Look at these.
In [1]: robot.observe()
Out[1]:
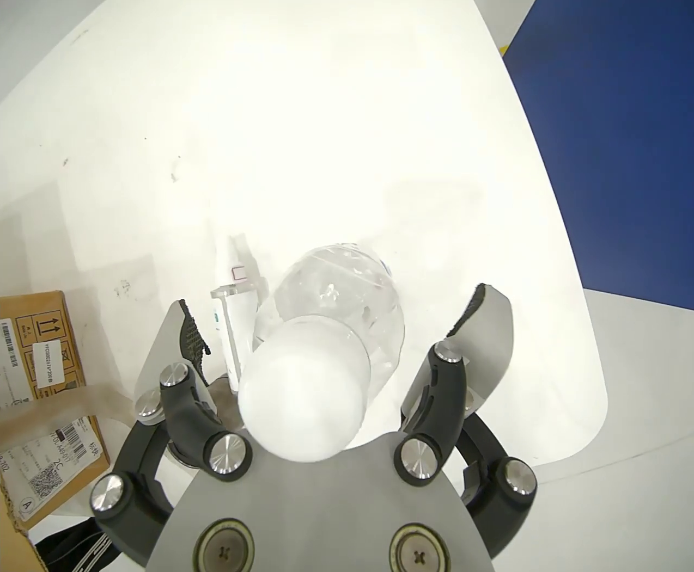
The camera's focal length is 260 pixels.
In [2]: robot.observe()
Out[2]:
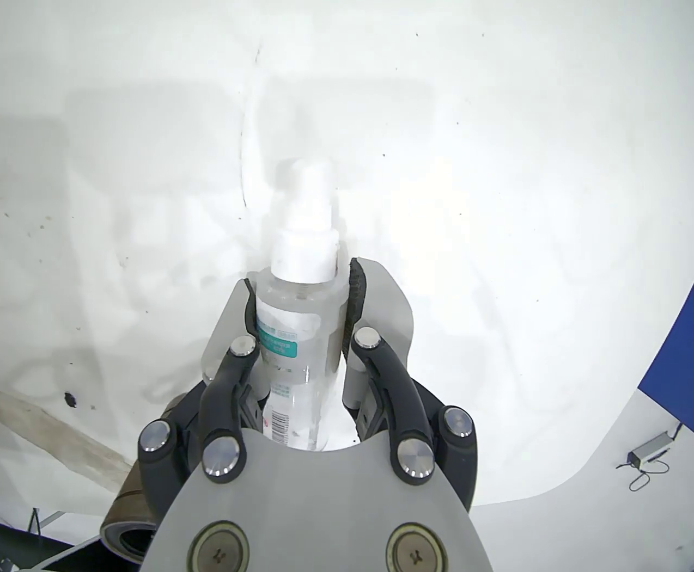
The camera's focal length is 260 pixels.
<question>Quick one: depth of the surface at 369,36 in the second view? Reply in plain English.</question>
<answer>I'd say 9 centimeters.</answer>
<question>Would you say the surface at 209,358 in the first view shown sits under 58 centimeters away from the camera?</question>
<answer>yes</answer>
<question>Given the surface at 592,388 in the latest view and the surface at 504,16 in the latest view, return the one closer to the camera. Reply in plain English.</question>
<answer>That would be the surface at 504,16 in the latest view.</answer>
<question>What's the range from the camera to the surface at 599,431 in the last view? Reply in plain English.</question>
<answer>Roughly 22 centimeters from the viewpoint.</answer>
